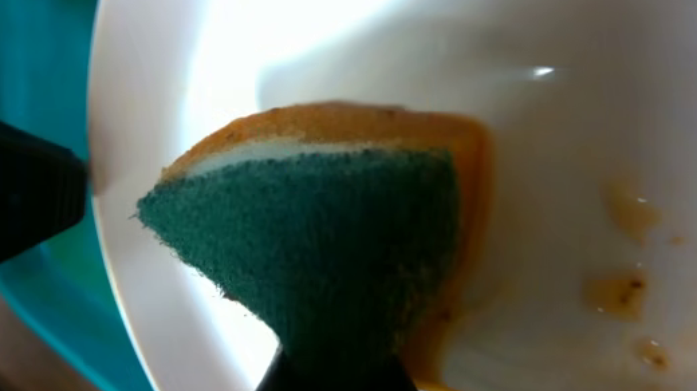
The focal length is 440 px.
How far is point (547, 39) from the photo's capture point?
2.71 inches

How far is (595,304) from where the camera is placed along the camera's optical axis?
0.256ft

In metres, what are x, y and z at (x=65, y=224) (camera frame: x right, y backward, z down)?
(-0.063, -0.094, 0.006)

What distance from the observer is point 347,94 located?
0.085 m

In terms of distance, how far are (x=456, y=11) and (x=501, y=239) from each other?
0.041 meters

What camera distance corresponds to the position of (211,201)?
6.7 centimetres

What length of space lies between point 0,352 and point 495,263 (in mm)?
286

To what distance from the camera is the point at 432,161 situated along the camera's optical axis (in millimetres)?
63

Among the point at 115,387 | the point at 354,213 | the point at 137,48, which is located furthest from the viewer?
the point at 115,387

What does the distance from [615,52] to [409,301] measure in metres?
0.049

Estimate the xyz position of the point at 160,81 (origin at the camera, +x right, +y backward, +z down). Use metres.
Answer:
(-0.041, -0.092, -0.025)

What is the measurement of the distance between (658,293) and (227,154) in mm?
74

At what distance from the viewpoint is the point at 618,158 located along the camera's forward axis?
7.0 cm

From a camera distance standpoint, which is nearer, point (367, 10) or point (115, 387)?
point (367, 10)

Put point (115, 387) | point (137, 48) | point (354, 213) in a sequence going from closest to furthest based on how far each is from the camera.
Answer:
1. point (354, 213)
2. point (137, 48)
3. point (115, 387)

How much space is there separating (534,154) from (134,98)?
0.265 ft

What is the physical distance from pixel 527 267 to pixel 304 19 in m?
0.063

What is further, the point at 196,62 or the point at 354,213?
the point at 196,62

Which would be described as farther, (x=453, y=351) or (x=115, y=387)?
(x=115, y=387)

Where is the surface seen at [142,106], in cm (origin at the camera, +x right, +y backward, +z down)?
(-4.5, -9.3, -2.0)

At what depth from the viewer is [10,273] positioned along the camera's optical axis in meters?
0.175

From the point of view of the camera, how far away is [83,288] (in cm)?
17.0

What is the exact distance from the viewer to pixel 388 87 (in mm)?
81
